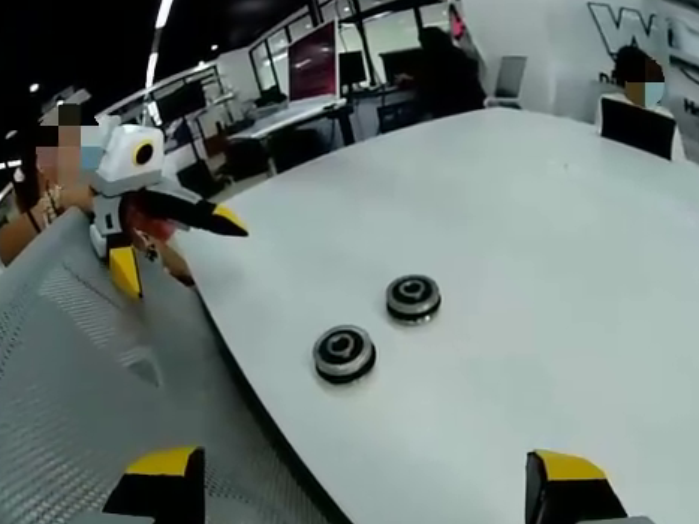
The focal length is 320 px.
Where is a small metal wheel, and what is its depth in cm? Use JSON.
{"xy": [345, 355], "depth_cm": 21.2}
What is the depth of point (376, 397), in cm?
20.2
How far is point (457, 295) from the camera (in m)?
0.26
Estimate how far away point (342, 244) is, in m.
0.36
